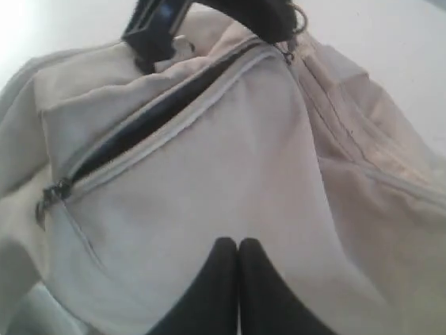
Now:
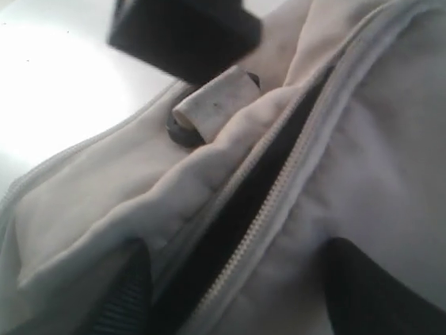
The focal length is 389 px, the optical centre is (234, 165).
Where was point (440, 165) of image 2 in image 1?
[263, 121]
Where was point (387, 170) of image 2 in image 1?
[241, 116]
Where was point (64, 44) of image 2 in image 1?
out of view
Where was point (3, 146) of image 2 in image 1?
out of view
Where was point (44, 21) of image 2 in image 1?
out of view
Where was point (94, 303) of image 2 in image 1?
on the gripper
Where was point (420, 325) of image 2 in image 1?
on the gripper
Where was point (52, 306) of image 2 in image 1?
on the gripper
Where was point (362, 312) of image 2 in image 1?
on the gripper
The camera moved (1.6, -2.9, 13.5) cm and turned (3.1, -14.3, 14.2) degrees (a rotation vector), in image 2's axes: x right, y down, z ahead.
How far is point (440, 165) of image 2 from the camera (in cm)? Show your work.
Match in image 1: (263, 121)
Lens distortion: small
Without the rotation = (263, 121) rotated by (-3.1, 14.3, -14.2) degrees = (353, 122)
Disparity in x = 353 - 440 = -87 px
Pixels from centre = 353 - 234 = 119 px
Depth = (focal length * move right - pixels from centre * move ahead) / disparity = (389 * 1.6 - 119 * 13.5) / (-87) = (622.4 - 1606.5) / (-87) = -984.1 / (-87) = 11.3 cm
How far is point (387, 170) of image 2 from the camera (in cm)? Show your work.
Match in image 1: (241, 116)
Lens distortion: small
Without the rotation = (241, 116) rotated by (-3.1, 14.3, -14.2) degrees = (329, 123)
Disparity in x = 329 - 387 = -58 px
Pixels from centre = 329 - 234 = 95 px
Depth = (focal length * move right - pixels from centre * move ahead) / disparity = (389 * 1.6 - 95 * 13.5) / (-58) = (622.4 - 1282.5) / (-58) = -660.1 / (-58) = 11.4 cm
